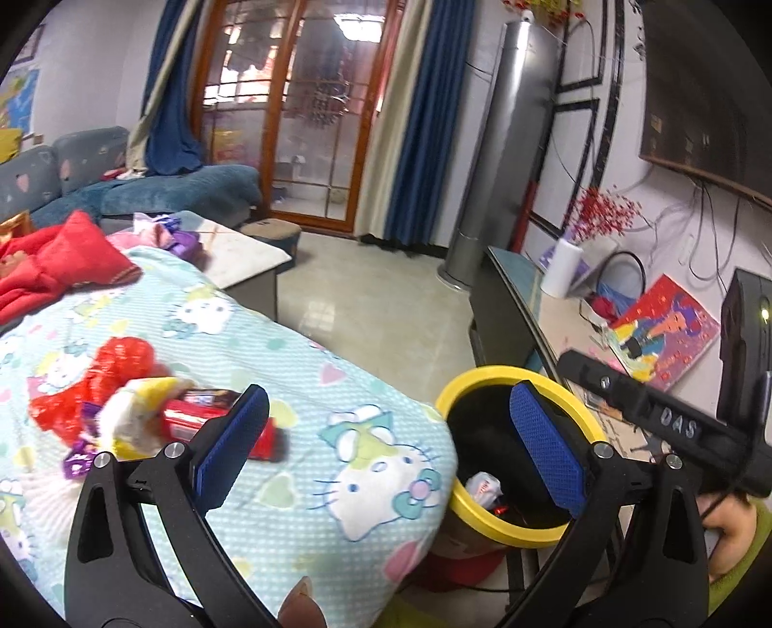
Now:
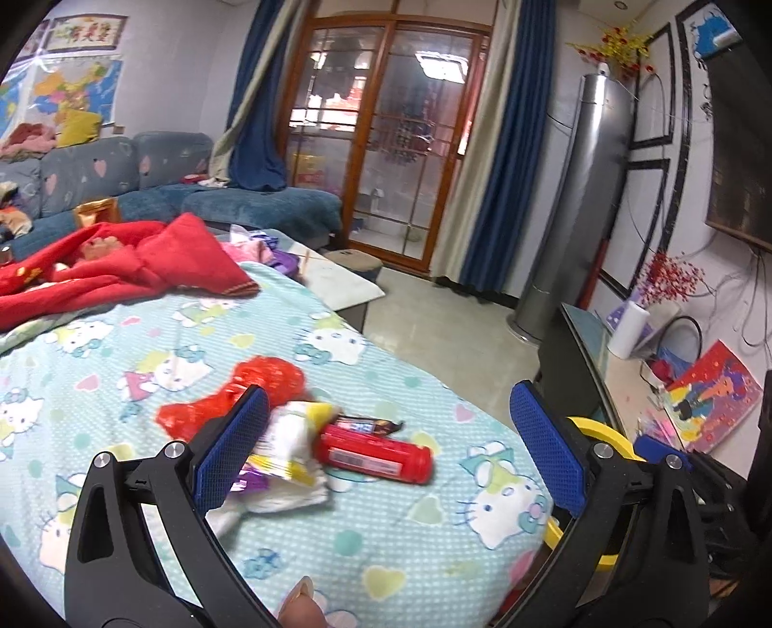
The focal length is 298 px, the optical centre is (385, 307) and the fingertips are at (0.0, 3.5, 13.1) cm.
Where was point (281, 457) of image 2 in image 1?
[107, 435]
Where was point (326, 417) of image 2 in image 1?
[166, 391]
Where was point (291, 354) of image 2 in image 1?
[159, 332]
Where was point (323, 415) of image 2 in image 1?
[160, 389]
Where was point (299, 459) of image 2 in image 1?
[126, 437]
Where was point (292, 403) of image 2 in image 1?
[134, 381]
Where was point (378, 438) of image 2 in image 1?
[216, 410]
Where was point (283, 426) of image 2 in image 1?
[113, 404]
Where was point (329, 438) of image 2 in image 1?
[169, 414]
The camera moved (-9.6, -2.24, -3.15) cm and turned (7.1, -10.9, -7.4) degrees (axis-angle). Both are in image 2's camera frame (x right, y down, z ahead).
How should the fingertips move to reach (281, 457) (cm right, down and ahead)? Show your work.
Same point in image 1: (107, 435)
Lens distortion: too large to triangulate
Estimated depth ≈ 16.6 cm
Right of the camera ≈ -6.7 cm
Down from the camera ≈ 9.6 cm
Offset = (right, down, depth) - fingertips = (-6.7, 9.6, 16.6) - (0.0, 3.5, 13.1) = (-6.7, 6.1, 3.5) cm
Is that point where the fingertips would close? no
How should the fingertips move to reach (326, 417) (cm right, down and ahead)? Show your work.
Same point in image 1: (166, 391)
Lens distortion: too large to triangulate
Estimated depth ≈ 23.9 cm
Right of the camera ≈ -5.1 cm
Down from the camera ≈ 9.3 cm
Offset = (right, down, depth) - fingertips = (-5.1, 9.3, 23.9) - (0.0, 3.5, 13.1) = (-5.1, 5.8, 10.8) cm
Is that point where the fingertips would close? no
